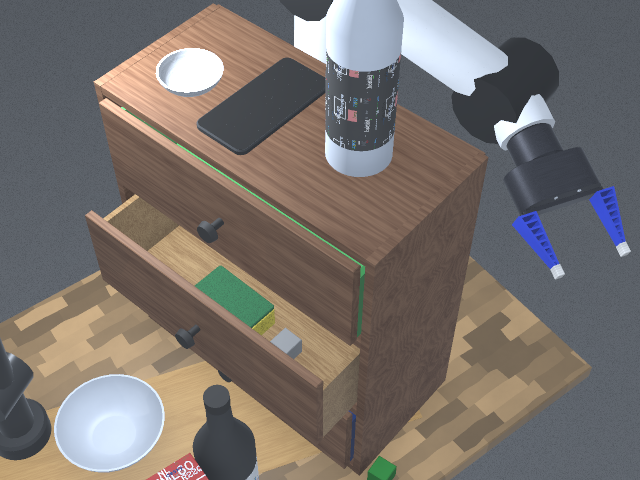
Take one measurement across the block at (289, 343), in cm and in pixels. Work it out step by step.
Physical span ≈ 3.6 cm
Endpoints: (278, 335), (300, 351)
Span in the image = √((300 - 278)² + (351 - 335)²) = 27 px
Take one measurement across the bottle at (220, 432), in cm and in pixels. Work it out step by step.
Physical span ≈ 6.5 cm
Endpoints: (197, 432), (251, 432)
Span in the image = 251 - 197 = 54 px
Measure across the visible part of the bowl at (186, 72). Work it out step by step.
Physical span ≈ 7.8 cm
Endpoints: (156, 72), (222, 72)
Span in the image = 222 - 156 = 66 px
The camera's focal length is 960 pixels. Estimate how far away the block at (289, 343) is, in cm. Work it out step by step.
Distance from the camera = focal length × physical span / span in the image = 960 × 3.6 / 27 = 128.0 cm
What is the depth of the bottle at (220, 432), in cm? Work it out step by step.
Distance from the camera = focal length × physical span / span in the image = 960 × 6.5 / 54 = 115.6 cm
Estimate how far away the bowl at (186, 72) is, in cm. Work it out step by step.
Distance from the camera = focal length × physical span / span in the image = 960 × 7.8 / 66 = 113.5 cm
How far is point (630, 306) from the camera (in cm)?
228.7
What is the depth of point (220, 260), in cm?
137.2
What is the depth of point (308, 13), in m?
1.172
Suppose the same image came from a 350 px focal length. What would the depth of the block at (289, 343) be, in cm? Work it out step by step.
Distance from the camera = focal length × physical span / span in the image = 350 × 3.6 / 27 = 46.7 cm
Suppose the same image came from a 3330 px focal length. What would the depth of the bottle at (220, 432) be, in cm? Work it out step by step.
Distance from the camera = focal length × physical span / span in the image = 3330 × 6.5 / 54 = 400.8 cm
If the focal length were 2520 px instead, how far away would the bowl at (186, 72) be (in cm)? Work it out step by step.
Distance from the camera = focal length × physical span / span in the image = 2520 × 7.8 / 66 = 297.8 cm
